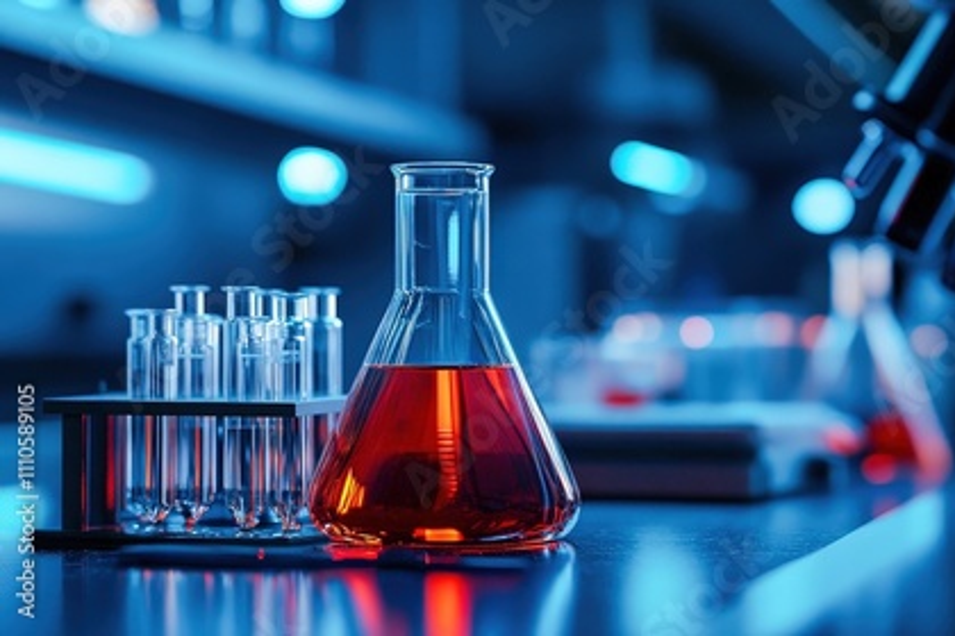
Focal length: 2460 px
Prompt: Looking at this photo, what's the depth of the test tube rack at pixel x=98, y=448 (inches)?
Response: 37 inches from the camera.

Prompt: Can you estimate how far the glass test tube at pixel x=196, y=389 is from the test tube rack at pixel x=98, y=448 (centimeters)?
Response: 4 centimeters

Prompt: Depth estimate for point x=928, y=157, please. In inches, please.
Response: 40 inches from the camera.

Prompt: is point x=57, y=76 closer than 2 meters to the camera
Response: Yes.

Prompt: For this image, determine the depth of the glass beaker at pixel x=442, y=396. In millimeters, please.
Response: Somewhere near 899 millimeters.

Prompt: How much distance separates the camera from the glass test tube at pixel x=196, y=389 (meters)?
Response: I'd say 0.94 meters.

